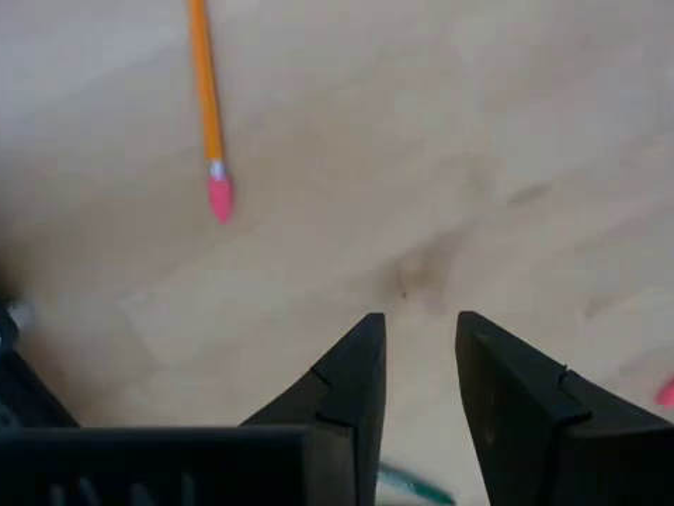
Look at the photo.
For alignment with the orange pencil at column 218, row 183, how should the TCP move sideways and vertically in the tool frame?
left: 0.088 m / up: 0.014 m
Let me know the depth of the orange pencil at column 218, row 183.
0.224 m
